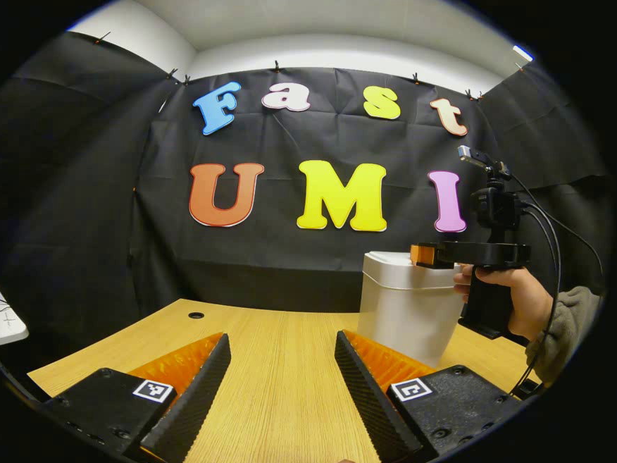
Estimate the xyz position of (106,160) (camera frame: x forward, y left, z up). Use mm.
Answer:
(553, 750, 329)

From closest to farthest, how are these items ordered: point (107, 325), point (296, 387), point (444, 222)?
1. point (296, 387)
2. point (107, 325)
3. point (444, 222)

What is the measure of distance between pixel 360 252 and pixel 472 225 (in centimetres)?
55.1

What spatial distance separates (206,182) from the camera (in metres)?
0.81

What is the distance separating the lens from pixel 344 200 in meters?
0.86

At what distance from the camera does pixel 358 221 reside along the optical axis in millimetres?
855

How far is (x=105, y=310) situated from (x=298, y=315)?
2.497 ft

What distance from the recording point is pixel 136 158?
0.70 metres

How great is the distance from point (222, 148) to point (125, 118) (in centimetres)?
48.9

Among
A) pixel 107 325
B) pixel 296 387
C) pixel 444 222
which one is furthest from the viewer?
pixel 444 222

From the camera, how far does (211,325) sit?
1.820 ft

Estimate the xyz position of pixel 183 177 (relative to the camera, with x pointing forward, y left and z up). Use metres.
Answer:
(0.792, 0.502, 0.260)

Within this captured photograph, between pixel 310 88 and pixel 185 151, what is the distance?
69.5cm

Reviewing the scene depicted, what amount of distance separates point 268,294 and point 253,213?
0.34 m

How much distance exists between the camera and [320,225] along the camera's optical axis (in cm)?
83.3

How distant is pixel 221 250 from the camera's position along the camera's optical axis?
778 mm

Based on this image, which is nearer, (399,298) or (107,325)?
(399,298)

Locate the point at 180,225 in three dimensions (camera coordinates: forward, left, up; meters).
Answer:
(0.767, 0.490, 0.033)

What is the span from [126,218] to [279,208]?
0.64m

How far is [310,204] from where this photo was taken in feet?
2.75

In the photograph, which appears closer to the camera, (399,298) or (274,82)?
(399,298)

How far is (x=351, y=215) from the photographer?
33.72 inches

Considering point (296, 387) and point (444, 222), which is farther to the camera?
point (444, 222)
